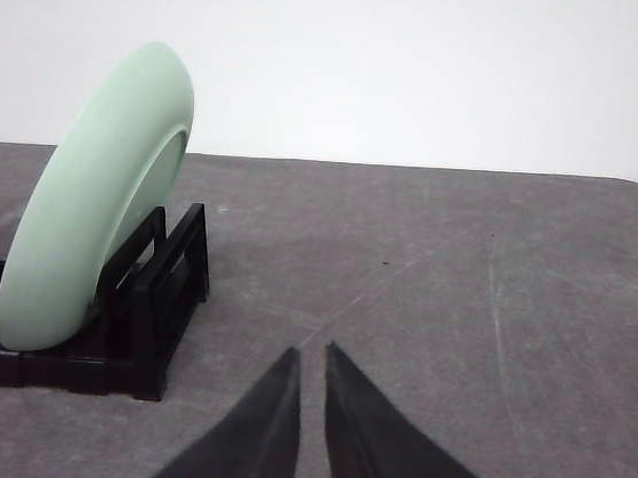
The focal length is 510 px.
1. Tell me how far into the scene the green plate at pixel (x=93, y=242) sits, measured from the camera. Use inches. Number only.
9.6
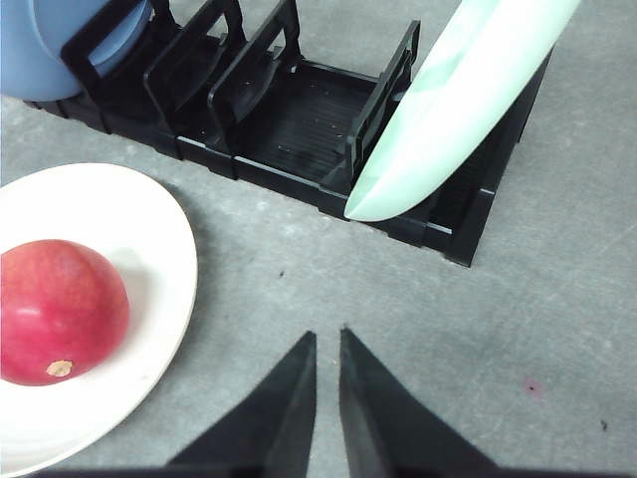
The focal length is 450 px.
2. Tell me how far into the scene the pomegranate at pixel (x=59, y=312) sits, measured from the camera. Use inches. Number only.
8.8
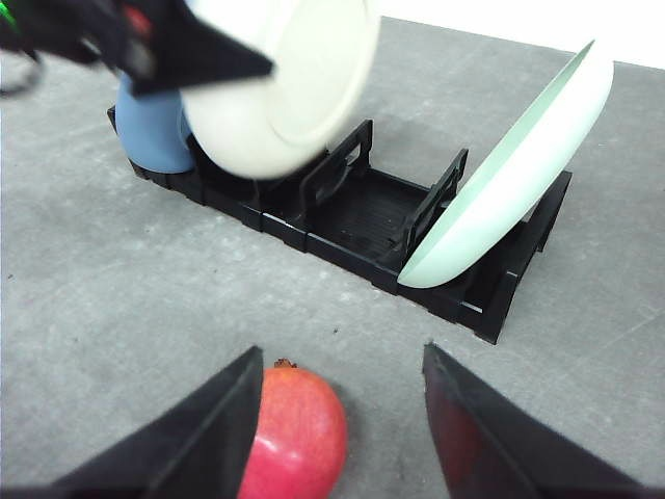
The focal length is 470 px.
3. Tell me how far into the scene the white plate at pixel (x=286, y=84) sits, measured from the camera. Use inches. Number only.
11.5
